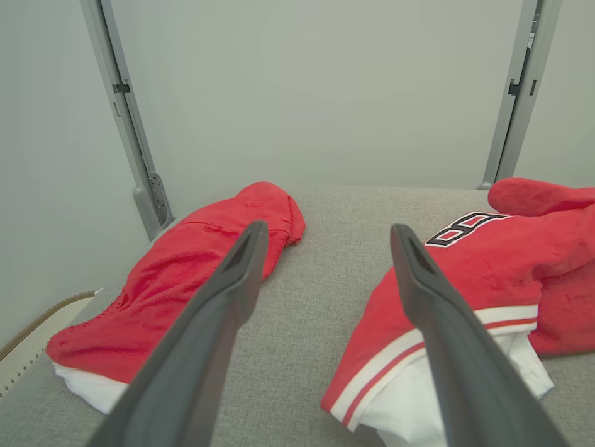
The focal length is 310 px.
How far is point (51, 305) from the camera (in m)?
0.572
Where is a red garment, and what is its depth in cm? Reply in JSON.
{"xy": [105, 347], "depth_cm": 22.1}
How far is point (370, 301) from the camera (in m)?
0.231
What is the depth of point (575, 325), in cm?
21.0
